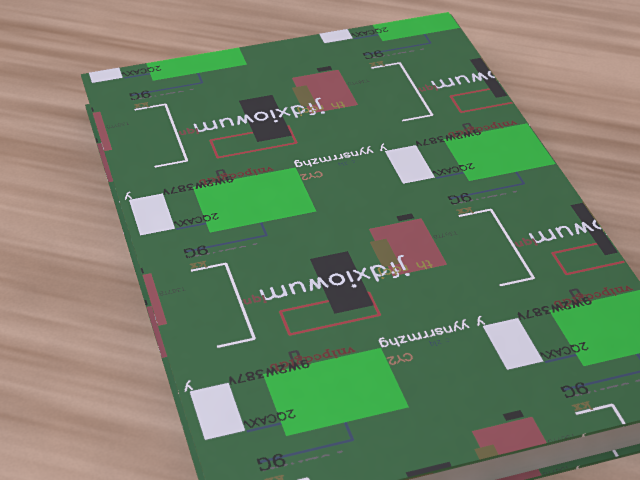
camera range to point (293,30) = 19 inches
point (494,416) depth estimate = 13 inches
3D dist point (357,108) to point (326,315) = 4 inches
